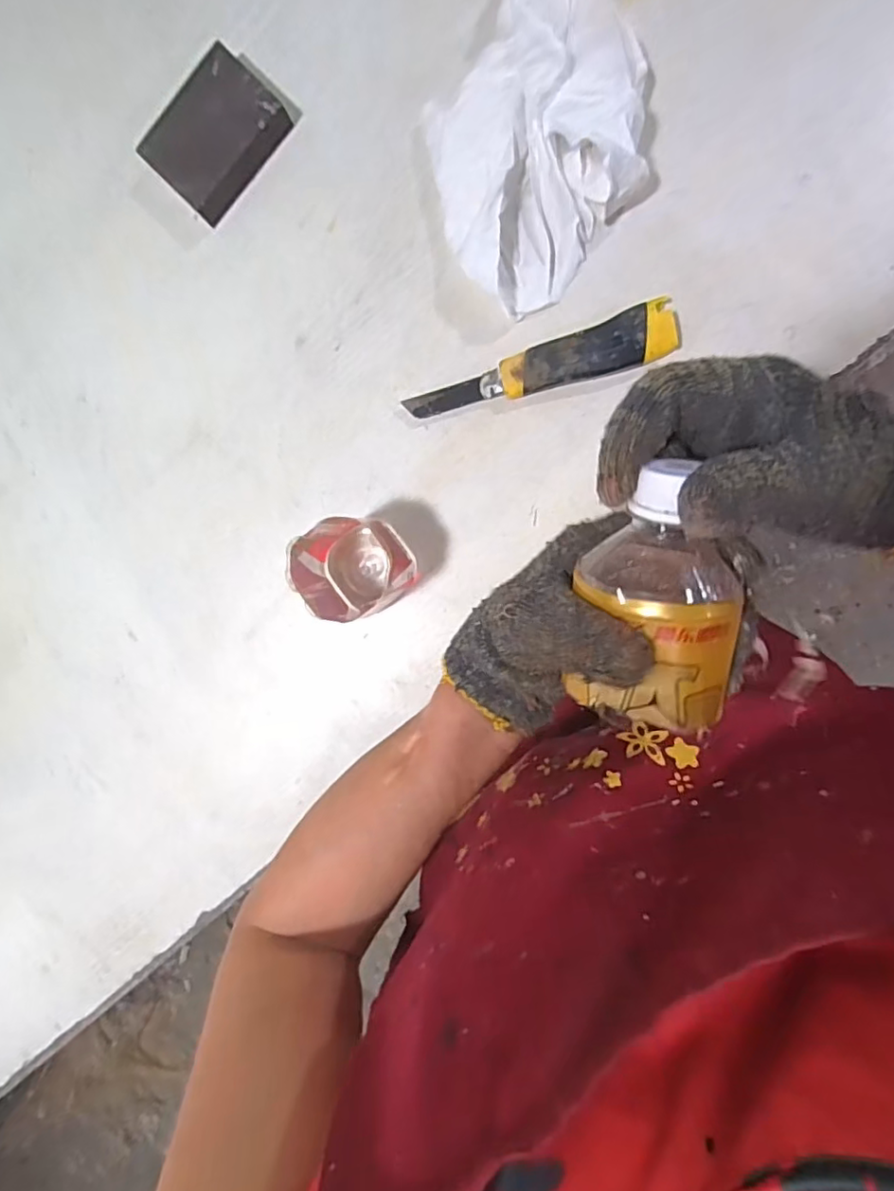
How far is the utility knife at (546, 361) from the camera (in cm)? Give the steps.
Edge pixels: (417, 419), (678, 315)
True span across the line of sight ~ 20.7 cm
Span in the image = sqrt((678 - 417)**2 + (419 - 315)**2) = 281 px
Focal length ~ 600 px
Distance from the camera = focal length * true span / span in the image = 600 * 20.7 / 281 = 44.2 cm
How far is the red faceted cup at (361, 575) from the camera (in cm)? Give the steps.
Edge pixels: (286, 570), (418, 570)
True span across the line of sight ~ 9.6 cm
Span in the image = 418 - 286 = 132 px
Distance from the camera = focal length * true span / span in the image = 600 * 9.6 / 132 = 43.6 cm
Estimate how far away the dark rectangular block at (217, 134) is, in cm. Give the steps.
Edge pixels: (262, 75), (172, 190)
True span across the line of sight ~ 11.1 cm
Span in the image = sqrt((262 - 172)**2 + (190 - 75)**2) = 146 px
Distance from the camera = focal length * true span / span in the image = 600 * 11.1 / 146 = 45.6 cm
